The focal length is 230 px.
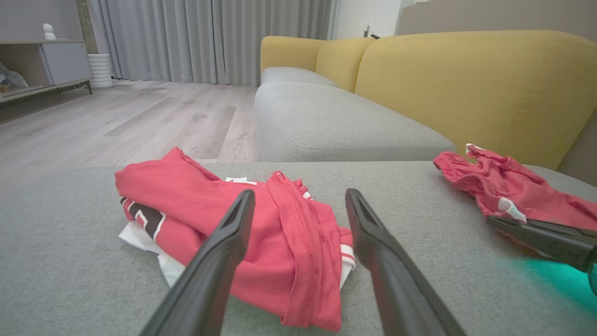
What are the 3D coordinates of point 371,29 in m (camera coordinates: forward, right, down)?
(1.966, 0.633, -1.300)

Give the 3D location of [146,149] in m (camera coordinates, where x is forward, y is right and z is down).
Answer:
(1.231, -0.836, -0.156)

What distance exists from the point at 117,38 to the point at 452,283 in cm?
408.4

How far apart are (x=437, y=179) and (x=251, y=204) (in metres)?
0.360

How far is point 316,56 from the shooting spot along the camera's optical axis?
250.8 centimetres

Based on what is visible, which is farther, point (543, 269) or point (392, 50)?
point (392, 50)

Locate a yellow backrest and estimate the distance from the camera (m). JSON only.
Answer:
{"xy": [466, 84], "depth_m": 0.720}

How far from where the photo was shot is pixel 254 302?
0.143 metres

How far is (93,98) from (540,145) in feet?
10.088

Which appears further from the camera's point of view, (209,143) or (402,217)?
(209,143)

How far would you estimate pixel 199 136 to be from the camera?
1449mm

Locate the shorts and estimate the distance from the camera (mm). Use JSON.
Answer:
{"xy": [508, 186], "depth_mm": 284}

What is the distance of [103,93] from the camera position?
226.6cm

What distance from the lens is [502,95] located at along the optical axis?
0.613 meters

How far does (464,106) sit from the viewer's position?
2.383 feet

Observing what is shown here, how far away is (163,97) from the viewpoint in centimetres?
227.2

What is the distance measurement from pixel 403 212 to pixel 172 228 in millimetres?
241

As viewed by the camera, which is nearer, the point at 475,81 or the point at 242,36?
the point at 475,81

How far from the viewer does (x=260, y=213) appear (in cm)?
19.4
